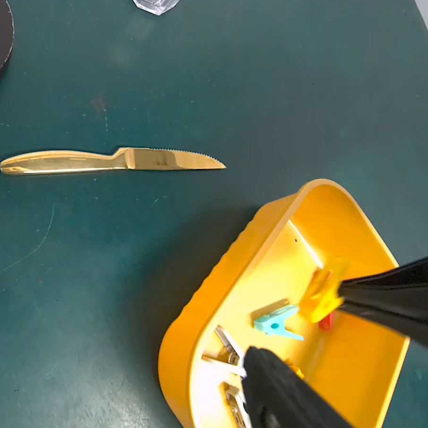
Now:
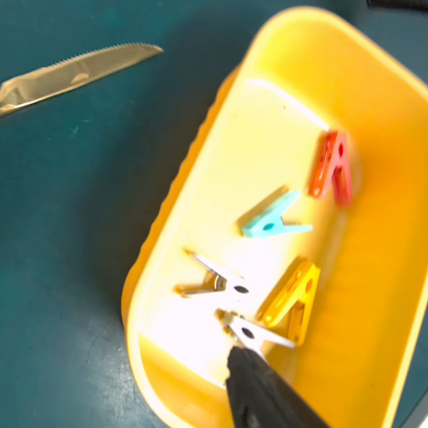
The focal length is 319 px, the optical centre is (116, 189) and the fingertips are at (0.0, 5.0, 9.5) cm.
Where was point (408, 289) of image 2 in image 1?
[369, 407]
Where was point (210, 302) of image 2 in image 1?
[222, 373]
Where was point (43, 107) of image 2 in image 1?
[139, 175]
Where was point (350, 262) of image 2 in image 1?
[325, 376]
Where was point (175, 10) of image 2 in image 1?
[236, 144]
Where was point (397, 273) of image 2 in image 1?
[362, 394]
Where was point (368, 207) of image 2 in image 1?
[342, 337]
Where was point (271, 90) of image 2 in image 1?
[290, 225]
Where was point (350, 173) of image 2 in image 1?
[333, 306]
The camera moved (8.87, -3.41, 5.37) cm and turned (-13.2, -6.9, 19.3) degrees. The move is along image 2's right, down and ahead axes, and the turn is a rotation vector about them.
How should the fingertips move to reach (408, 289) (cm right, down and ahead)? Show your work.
In image 1: (369, 407)
Lens distortion: small, but non-square pixels can throw off triangulation
Estimated depth: about 20.5 cm
Right of the camera: about 18.9 cm
Down from the camera: about 6.1 cm
From the fingertips = (right, down, depth) - fingertips = (18.9, 6.1, 20.5) - (0.0, 5.0, 9.5) = (18.9, 1.1, 11.0) cm
Between the fingers? no
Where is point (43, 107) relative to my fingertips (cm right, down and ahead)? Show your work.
In image 1: (139, 175)
Lens distortion: small
With the camera's turn undone = (139, 175) rotated by (13.2, 6.9, -19.3) degrees = (160, 86)
Disparity in x = 160 - 43 = 117 px
Pixels from centre = 160 - 116 = 44 px
Depth = (focal length * move right - pixels from centre * move ahead) / disparity = (319 * 8.87 - 44 * 5.37) / 117 = (2829.53 - 236.28) / 117 = 2593.25 / 117 = 22.2 cm
Right of the camera: about -5.0 cm
Down from the camera: about -5.3 cm
From the fingertips = (right, down, depth) - fingertips = (-5.0, -5.3, 22.2) - (0.0, 5.0, 9.5) = (-5.0, -10.3, 12.7) cm
Between the fingers? no
